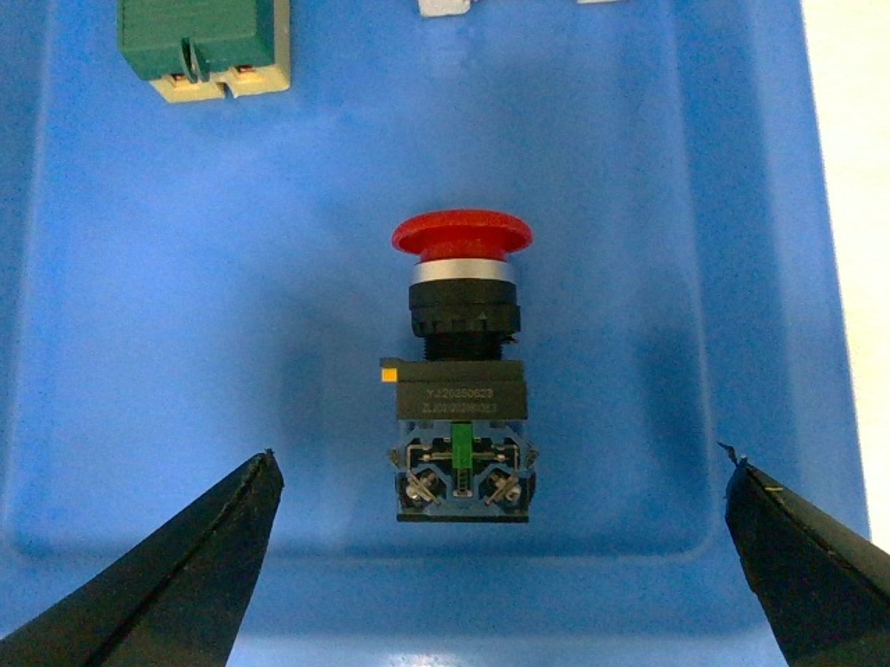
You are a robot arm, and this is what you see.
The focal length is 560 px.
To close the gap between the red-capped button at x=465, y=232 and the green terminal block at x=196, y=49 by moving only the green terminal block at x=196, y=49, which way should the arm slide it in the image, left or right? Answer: Right.
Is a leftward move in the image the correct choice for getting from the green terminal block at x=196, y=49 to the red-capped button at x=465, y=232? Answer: No.
